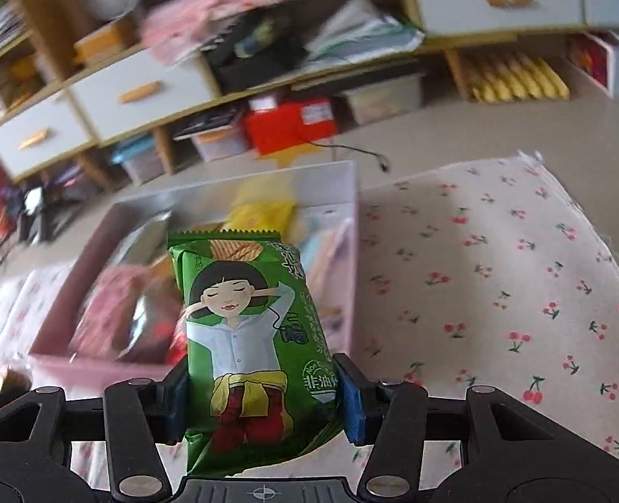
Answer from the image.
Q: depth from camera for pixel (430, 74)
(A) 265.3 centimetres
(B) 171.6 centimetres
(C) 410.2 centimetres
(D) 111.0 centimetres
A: D
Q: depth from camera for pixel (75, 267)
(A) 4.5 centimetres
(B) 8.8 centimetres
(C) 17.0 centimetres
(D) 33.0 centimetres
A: D
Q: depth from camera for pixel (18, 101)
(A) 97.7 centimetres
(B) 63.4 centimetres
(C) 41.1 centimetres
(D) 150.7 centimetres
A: A
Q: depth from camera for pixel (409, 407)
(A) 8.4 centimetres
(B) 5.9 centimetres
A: A
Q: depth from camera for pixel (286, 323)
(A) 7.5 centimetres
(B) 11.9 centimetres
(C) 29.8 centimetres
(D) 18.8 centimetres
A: B
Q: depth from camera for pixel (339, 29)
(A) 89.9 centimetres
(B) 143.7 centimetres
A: A
